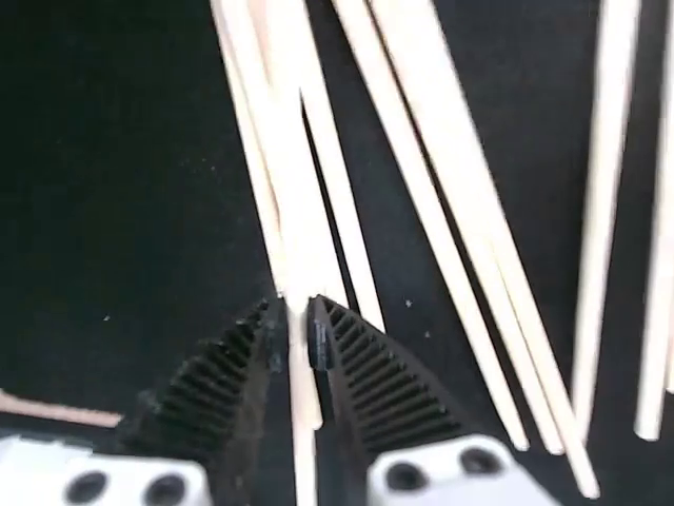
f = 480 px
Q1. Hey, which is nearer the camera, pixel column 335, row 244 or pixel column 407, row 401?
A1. pixel column 407, row 401

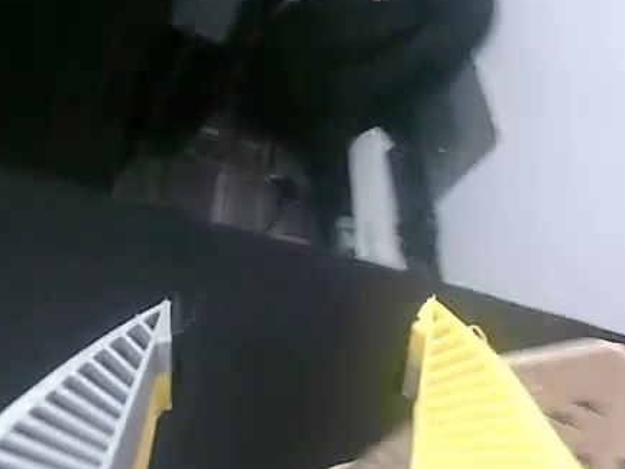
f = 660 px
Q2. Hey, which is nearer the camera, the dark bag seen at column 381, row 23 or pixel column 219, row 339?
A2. pixel column 219, row 339

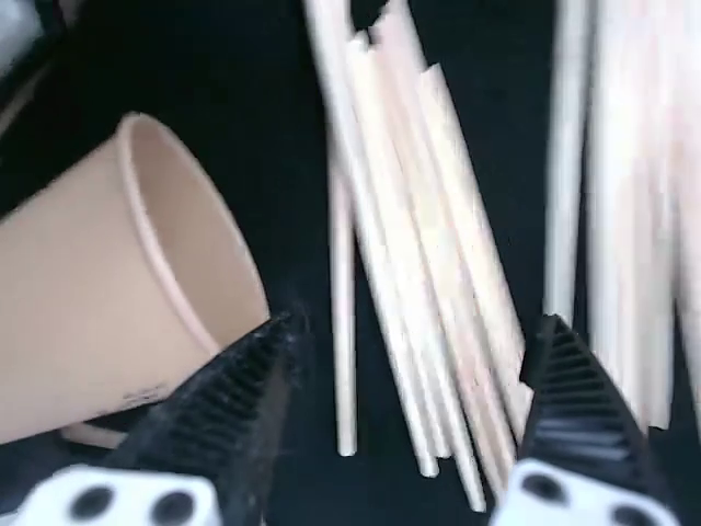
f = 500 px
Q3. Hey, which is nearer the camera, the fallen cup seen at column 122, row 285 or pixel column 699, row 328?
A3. the fallen cup seen at column 122, row 285

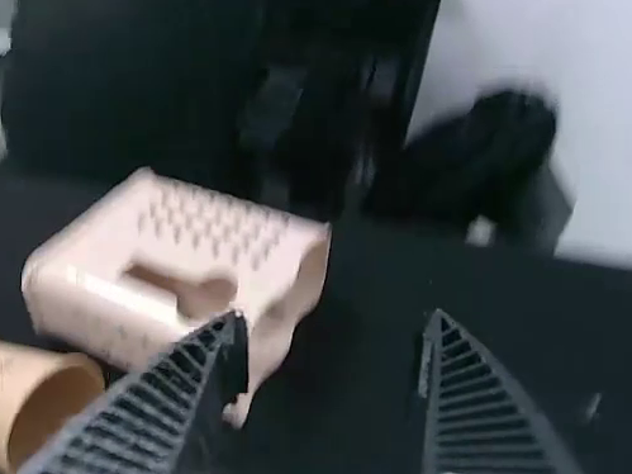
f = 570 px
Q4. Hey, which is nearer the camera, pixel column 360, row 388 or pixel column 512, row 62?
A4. pixel column 360, row 388

